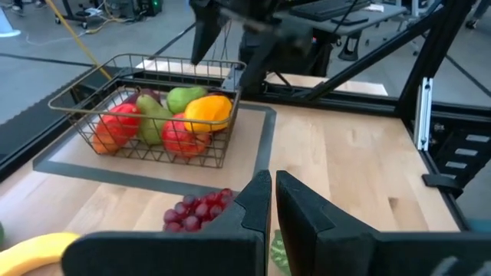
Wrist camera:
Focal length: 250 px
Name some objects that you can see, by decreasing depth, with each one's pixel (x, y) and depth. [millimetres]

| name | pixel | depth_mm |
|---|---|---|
| purple plum | [132, 99] | 502 |
| green pear | [178, 98] | 494 |
| green pear | [149, 131] | 442 |
| wire basket | [116, 106] | 416 |
| red apple | [176, 139] | 412 |
| yellow bell pepper | [212, 108] | 383 |
| red grape bunch | [190, 215] | 329 |
| yellow banana | [24, 257] | 283 |

